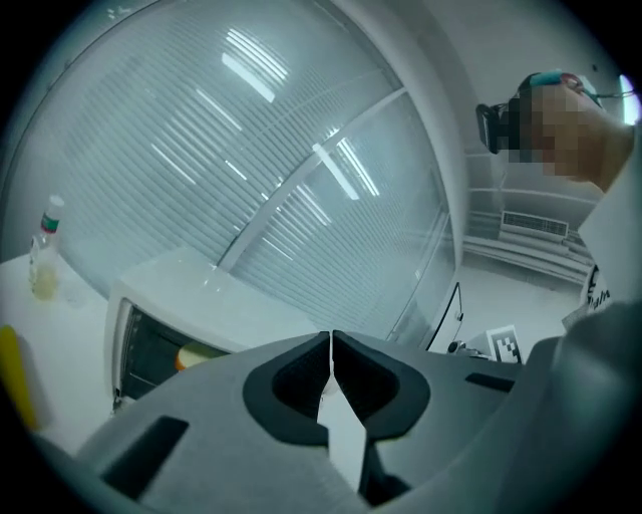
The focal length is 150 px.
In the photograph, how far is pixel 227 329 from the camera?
155mm

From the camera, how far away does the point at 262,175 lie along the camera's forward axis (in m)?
0.37

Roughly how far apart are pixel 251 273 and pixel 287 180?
0.953 ft

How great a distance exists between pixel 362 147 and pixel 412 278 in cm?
87.9

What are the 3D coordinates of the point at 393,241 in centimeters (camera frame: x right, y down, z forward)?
(35.8, -8.2, 75.4)

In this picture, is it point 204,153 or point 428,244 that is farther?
point 428,244

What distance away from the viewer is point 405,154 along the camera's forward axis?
68.2 centimetres

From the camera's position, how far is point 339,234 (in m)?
0.56

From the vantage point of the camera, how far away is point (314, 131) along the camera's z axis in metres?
0.41

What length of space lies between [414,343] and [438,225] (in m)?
1.27

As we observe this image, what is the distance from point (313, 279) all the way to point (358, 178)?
42.8 centimetres

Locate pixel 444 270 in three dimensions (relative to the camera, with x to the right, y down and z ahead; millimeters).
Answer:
(1335, 152, 1437)

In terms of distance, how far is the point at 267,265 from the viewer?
0.44 meters

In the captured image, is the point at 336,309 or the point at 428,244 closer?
the point at 336,309

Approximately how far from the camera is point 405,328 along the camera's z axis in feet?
3.65

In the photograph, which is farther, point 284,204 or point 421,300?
point 421,300

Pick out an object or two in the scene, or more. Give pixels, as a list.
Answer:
- food (197, 353)

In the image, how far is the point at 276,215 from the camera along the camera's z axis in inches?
16.56
